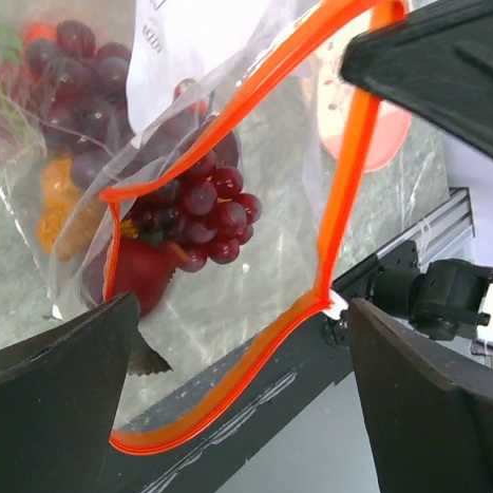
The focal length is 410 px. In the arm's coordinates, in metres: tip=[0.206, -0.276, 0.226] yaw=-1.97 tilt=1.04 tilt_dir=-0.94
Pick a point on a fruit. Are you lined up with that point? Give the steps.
Fruit: pixel (228, 179)
Where the gripper would land if it went straight down: (70, 267)
Offset right in the picture ≈ 0.065 m
Offset up in the picture ≈ 0.060 m
Picture right, in the arm's axes = (cos(yaw), sin(yaw)) = (cos(-1.97), sin(-1.97)) = (-0.389, -0.921)
Picture up, in the arm's axes = (-sin(yaw), cos(yaw)) = (0.921, -0.389)
Move = offset right × picture right + offset up × picture up = 0.065 × (-0.389, -0.921) + 0.060 × (0.921, -0.389) = (0.030, -0.083) m
New position = tip + move = (0.206, -0.276) + (0.030, -0.083) = (0.236, -0.359) m
Length of the move = √(0.030² + (-0.083)²) = 0.088 m
Lined up (within 0.02 m)? 0.088 ≥ 0.02, so no
